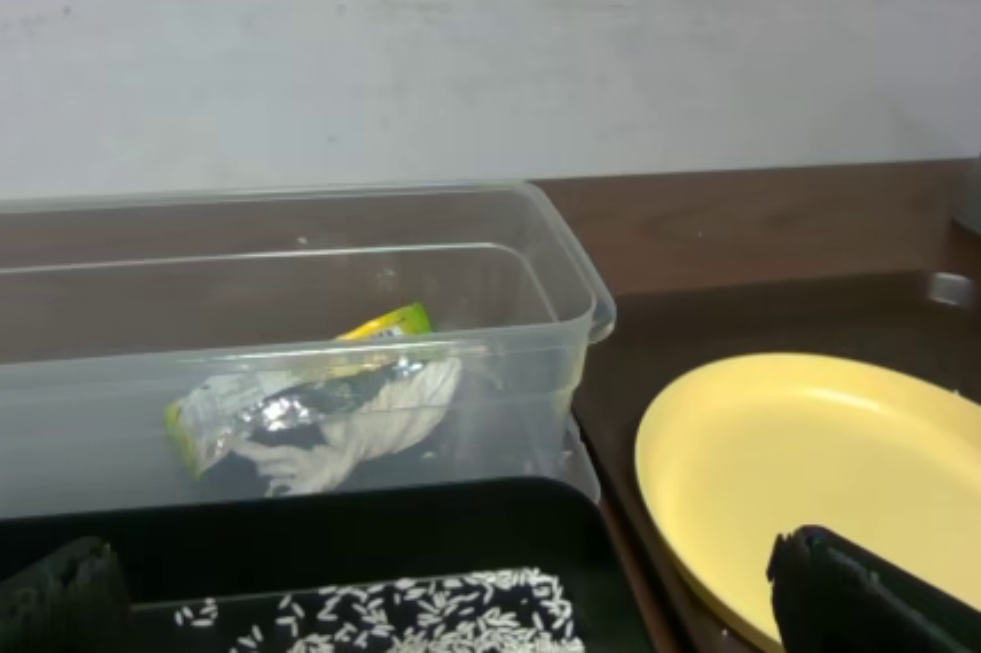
forward reach from the jaw tips to the black tray seen at <241, 551>: 0.128 m
the brown serving tray seen at <920, 321> offset from the gripper tips along pointing direction: 0.319 m
remaining stroke from the fingertips to the yellow plate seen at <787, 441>: 0.214 m
